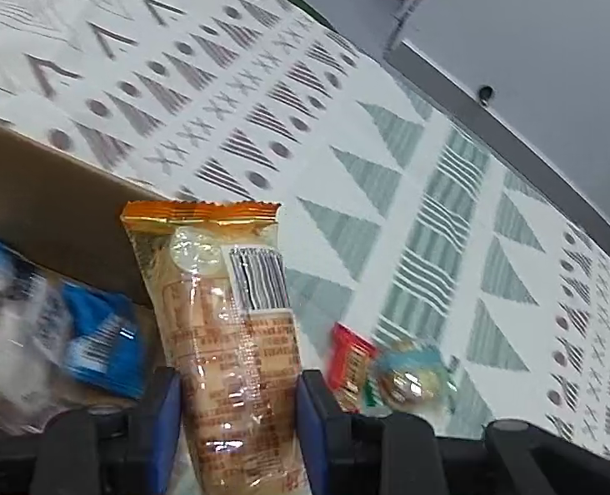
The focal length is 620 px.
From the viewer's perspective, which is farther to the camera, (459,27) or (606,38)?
(459,27)

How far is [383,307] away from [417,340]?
4.2 cm

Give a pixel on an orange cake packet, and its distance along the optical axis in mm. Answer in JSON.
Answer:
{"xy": [234, 356], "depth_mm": 146}

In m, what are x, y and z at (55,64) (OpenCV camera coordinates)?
(-0.183, -0.137, 0.421)

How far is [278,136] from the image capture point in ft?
1.682

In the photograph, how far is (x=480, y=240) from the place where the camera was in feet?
1.917

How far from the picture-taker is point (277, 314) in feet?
0.509

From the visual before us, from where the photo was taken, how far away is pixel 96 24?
47.7cm

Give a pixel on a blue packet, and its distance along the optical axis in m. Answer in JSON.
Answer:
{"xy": [101, 339], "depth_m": 0.291}

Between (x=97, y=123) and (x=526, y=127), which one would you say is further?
(x=526, y=127)

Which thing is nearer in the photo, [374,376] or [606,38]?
[374,376]

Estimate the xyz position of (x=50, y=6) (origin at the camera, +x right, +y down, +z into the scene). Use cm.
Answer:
(-20.7, -20.1, 45.6)

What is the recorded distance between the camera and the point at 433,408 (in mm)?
431

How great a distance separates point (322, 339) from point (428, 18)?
1.393 metres

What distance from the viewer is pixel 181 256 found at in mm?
153

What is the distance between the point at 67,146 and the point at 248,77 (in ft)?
0.680

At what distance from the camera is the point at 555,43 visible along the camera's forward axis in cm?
147.3

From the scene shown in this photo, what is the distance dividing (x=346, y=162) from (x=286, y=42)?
0.495 ft

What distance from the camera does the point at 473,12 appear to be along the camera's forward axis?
59.85 inches
